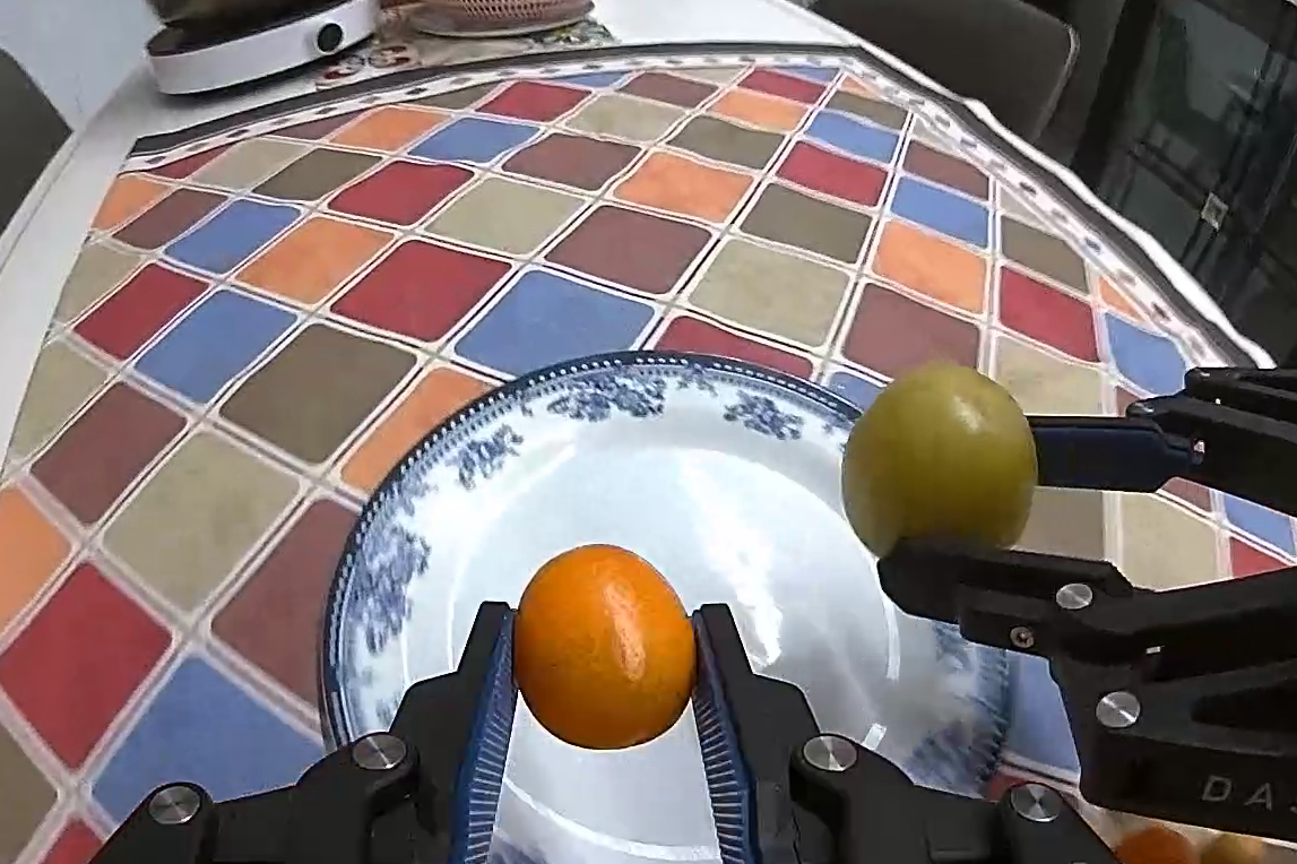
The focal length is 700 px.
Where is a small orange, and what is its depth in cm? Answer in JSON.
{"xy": [606, 647], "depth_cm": 10.2}
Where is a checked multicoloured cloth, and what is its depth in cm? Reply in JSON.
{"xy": [499, 268], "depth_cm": 33.5}
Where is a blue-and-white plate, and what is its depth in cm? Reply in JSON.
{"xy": [431, 460], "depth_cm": 24.0}
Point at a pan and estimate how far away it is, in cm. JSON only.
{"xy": [261, 8], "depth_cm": 48.7}
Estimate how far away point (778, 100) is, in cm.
50.2
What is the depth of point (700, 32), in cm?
62.5
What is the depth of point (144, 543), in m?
0.23
